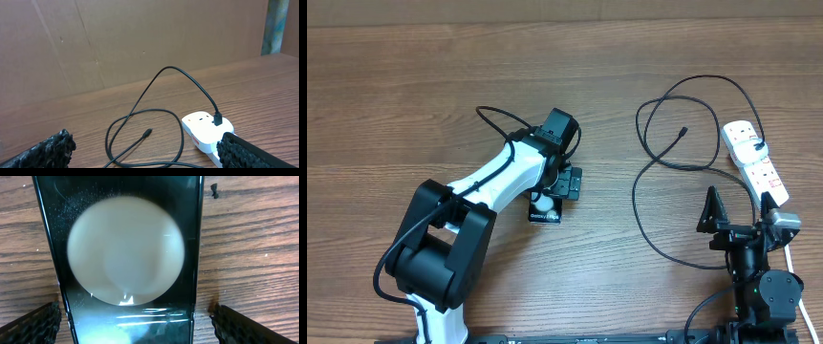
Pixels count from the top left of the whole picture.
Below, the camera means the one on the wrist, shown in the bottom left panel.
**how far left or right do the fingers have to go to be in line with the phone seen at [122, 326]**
0.8 cm to the left.

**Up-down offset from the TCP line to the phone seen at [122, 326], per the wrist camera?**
0.9 cm down.

